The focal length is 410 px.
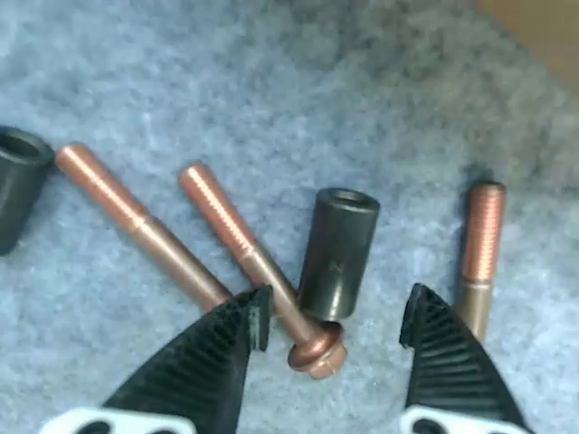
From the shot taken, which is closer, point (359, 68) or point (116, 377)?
point (359, 68)

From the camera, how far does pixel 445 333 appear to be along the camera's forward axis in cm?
9.9

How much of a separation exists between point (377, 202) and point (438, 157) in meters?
0.02

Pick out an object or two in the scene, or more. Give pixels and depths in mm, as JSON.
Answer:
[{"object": "loose black sleeve", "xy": [337, 252], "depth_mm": 109}]

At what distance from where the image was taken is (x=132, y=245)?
126mm

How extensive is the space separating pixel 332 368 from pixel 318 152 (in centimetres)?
6.6

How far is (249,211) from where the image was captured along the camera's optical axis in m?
0.12

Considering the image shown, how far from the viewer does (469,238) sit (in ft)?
0.39

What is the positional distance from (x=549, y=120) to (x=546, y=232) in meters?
0.03

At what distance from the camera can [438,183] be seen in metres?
0.12

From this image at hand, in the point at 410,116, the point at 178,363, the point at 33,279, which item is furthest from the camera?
the point at 33,279

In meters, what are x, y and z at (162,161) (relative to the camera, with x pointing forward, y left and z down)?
(0.116, 0.039, -0.016)

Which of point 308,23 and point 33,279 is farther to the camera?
point 33,279

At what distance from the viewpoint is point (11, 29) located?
0.10 meters

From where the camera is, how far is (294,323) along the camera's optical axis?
0.12m

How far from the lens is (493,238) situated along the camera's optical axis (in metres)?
0.12

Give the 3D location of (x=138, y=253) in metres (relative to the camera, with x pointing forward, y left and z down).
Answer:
(0.127, 0.050, 0.011)

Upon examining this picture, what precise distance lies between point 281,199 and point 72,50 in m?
0.07
